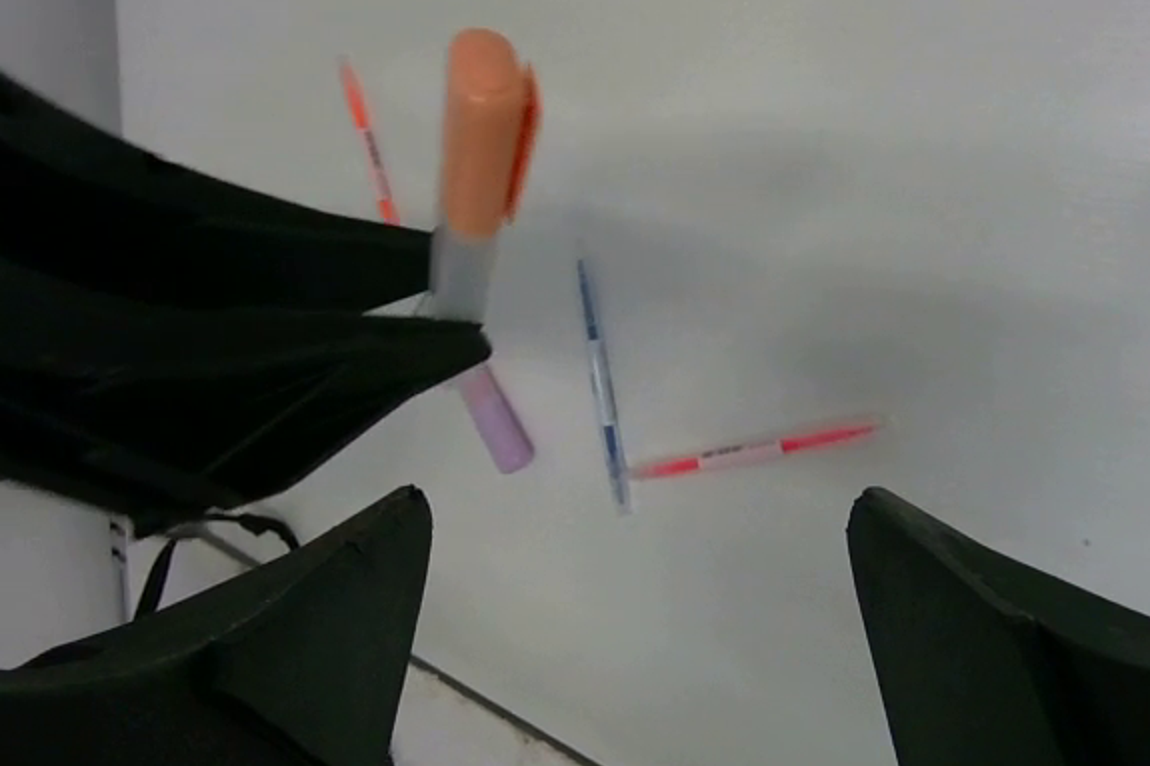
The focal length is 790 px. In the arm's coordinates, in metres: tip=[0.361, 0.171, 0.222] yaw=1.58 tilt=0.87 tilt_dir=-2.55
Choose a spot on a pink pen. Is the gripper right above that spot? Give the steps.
Pink pen: at (847, 433)
Where the gripper would land: (939, 364)
Error right in the image ~ -0.040 m
Error up in the image ~ -0.036 m
Image right, in the arm's axes = (cos(yaw), sin(yaw)) = (cos(1.58), sin(1.58)) = (-0.009, 1.000)
Image up, in the arm's axes = (-sin(yaw), cos(yaw)) = (-1.000, -0.009)
Move = error right * image right + error up * image up = -0.040 * (-0.009, 1.000) + (-0.036) * (-1.000, -0.009) = (0.036, -0.040) m
Target = tip + move = (0.361, 0.171) + (0.036, -0.040) = (0.397, 0.131) m
Distance to move = sqrt(0.036**2 + (-0.040)**2) = 0.054 m
Lined up (within 0.02 m)? 0.054 >= 0.02, so no
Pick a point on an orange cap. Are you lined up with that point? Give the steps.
Orange cap: at (491, 89)
Where the gripper would land: (939, 364)
Error right in the image ~ -0.039 m
Error up in the image ~ 0.080 m
Image right, in the arm's axes = (cos(yaw), sin(yaw)) = (cos(1.58), sin(1.58)) = (-0.009, 1.000)
Image up, in the arm's axes = (-sin(yaw), cos(yaw)) = (-1.000, -0.009)
Move = error right * image right + error up * image up = -0.039 * (-0.009, 1.000) + 0.080 * (-1.000, -0.009) = (-0.080, -0.040) m
Target = tip + move = (0.361, 0.171) + (-0.080, -0.040) = (0.281, 0.131) m
Distance to move = sqrt((-0.080)**2 + (-0.040)**2) = 0.089 m
Lined up (within 0.02 m)? 0.089 >= 0.02, so no
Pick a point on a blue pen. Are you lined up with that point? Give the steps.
Blue pen: at (603, 387)
Where the gripper would land: (939, 364)
Error right in the image ~ -0.180 m
Error up in the image ~ -0.025 m
Image right, in the arm's axes = (cos(yaw), sin(yaw)) = (cos(1.58), sin(1.58)) = (-0.009, 1.000)
Image up, in the arm's axes = (-sin(yaw), cos(yaw)) = (-1.000, -0.009)
Move = error right * image right + error up * image up = -0.180 * (-0.009, 1.000) + (-0.025) * (-1.000, -0.009) = (0.027, -0.180) m
Target = tip + move = (0.361, 0.171) + (0.027, -0.180) = (0.388, -0.009) m
Distance to move = sqrt(0.027**2 + (-0.180)**2) = 0.182 m
Lined up (within 0.02 m)? 0.182 >= 0.02, so no
